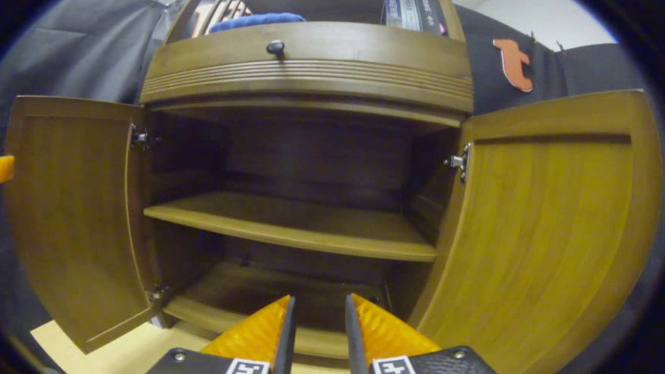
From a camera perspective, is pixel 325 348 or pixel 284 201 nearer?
pixel 325 348

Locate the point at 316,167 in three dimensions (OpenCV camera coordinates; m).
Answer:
(-0.042, -0.058, 0.602)

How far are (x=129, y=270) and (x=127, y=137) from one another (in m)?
0.27

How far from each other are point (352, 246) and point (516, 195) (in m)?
0.23

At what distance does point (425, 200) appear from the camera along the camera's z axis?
435 millimetres

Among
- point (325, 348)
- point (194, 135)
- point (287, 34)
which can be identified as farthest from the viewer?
point (194, 135)

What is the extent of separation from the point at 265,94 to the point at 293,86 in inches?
1.73

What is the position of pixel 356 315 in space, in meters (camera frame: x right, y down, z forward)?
(0.014, 0.077, 0.109)

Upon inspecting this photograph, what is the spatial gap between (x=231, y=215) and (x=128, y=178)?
0.21 meters

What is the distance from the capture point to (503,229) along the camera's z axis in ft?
0.62

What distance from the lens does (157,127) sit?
1.127 feet

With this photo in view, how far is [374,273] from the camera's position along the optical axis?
2.226ft

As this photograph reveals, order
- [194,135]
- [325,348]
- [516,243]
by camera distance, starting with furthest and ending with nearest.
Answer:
[194,135], [325,348], [516,243]

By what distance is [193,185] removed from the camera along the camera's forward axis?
49.0 centimetres

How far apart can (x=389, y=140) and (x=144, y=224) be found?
1.945 ft

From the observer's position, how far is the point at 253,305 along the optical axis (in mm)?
501

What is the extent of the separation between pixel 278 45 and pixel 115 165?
329 mm

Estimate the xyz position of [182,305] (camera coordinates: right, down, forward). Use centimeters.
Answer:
(-35.9, 31.9, 41.6)

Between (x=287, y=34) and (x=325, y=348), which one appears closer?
(x=287, y=34)

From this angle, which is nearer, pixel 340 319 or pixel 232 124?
pixel 340 319

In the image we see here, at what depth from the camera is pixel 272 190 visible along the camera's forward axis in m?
0.62

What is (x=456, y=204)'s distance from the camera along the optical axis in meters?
0.30

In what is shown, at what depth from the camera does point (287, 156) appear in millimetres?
606
